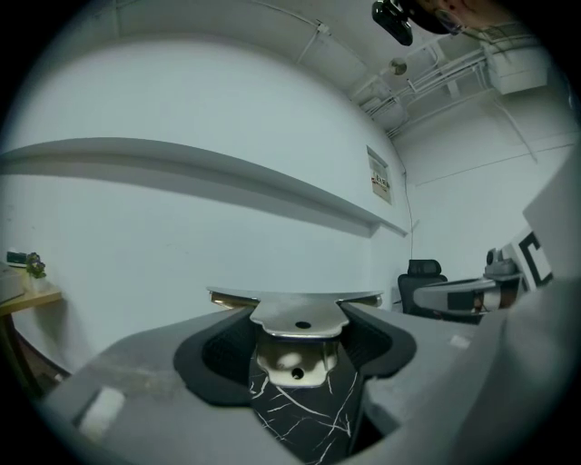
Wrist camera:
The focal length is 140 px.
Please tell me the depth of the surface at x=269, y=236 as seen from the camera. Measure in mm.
I'd say 719 mm.
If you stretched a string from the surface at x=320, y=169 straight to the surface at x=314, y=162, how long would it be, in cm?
About 5.5 cm, straight-line.
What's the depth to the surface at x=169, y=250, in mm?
Estimated at 488 mm.
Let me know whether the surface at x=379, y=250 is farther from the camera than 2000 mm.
no
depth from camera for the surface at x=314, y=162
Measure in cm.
Around 71.9 cm.
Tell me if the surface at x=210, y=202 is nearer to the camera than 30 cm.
no
